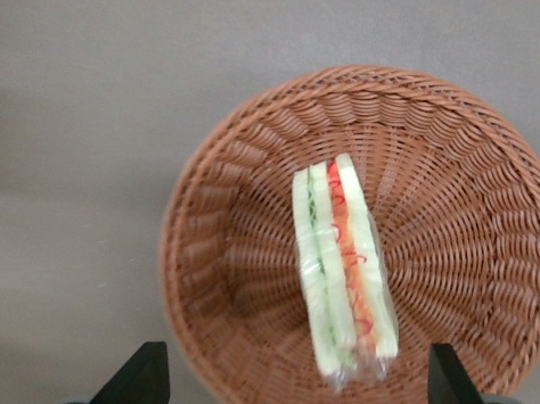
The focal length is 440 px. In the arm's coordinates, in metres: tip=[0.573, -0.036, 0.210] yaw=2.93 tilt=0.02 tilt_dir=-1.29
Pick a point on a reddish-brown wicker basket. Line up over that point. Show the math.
Reddish-brown wicker basket: at (461, 199)
Going straight down, the gripper lands at: (316, 265)
Error right in the picture ≈ 0.112 m
Error up in the picture ≈ 0.030 m
Picture right, in the arm's axes = (cos(yaw), sin(yaw)) = (cos(2.93), sin(2.93)) = (-0.978, 0.210)
Picture up, in the arm's axes = (-sin(yaw), cos(yaw)) = (-0.210, -0.978)
Move = error right * picture right + error up * picture up = 0.112 * (-0.978, 0.210) + 0.030 * (-0.210, -0.978) = (-0.116, -0.006) m
Target = tip + move = (0.573, -0.036) + (-0.116, -0.006) = (0.457, -0.042) m
Length of the move = sqrt((-0.116)^2 + (-0.006)^2) = 0.116 m
Lined up before moving (within 0.02 m)? 0.116 >= 0.02, so no
